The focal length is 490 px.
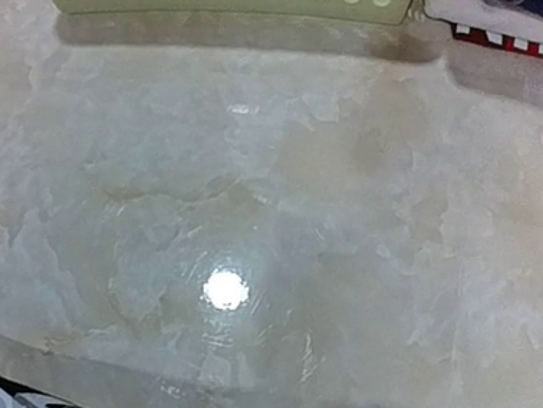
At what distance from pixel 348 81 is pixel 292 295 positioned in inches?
4.23

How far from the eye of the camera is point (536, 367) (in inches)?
7.38

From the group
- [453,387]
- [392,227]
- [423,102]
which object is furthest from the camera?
[423,102]

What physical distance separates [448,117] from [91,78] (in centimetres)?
18.1

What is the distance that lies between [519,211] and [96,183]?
0.198 m

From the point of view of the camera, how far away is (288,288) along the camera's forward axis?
0.662 feet

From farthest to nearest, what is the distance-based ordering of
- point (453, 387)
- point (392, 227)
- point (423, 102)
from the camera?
1. point (423, 102)
2. point (392, 227)
3. point (453, 387)

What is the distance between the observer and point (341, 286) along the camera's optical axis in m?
0.202

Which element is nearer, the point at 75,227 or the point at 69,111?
the point at 75,227

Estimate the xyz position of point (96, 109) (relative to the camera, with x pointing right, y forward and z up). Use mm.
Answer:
(-87, 233, 49)

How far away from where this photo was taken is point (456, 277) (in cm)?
20.1

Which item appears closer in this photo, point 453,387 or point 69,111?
point 453,387

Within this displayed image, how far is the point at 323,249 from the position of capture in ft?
0.679

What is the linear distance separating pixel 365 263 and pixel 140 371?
0.105m

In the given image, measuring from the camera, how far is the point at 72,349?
194 millimetres

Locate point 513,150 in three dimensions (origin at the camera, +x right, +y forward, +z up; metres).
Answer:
(0.119, 0.221, 0.028)

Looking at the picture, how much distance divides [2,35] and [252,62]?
156 mm

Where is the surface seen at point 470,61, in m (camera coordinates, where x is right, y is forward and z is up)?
(0.105, 0.238, 0.076)

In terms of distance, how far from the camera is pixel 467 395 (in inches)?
7.27

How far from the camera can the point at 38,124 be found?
0.763 ft

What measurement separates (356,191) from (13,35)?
21.7cm

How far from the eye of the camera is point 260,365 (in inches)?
7.53

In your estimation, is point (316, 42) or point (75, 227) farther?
point (316, 42)
